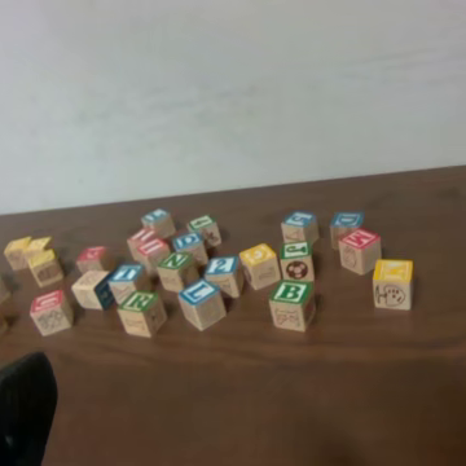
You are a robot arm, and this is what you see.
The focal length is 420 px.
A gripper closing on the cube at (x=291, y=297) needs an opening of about 4.2 cm.
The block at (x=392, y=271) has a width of 3.0 cm.
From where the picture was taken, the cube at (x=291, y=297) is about 35.4 cm away.
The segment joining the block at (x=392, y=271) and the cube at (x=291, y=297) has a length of 8.9 cm.
